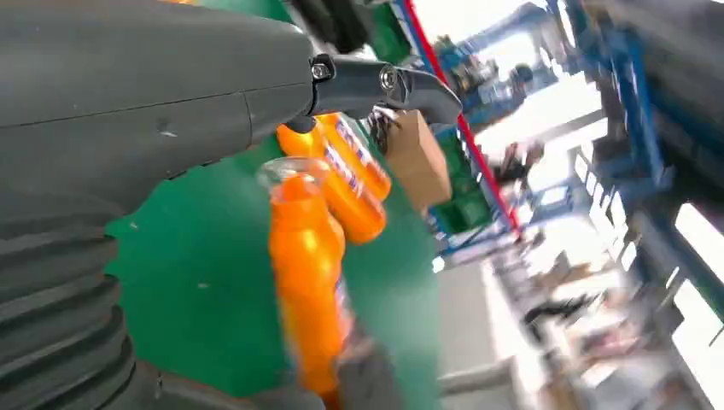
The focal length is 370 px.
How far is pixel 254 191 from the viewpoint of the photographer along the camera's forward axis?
487 millimetres

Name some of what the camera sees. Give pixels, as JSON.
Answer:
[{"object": "held bottle", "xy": [308, 273]}]
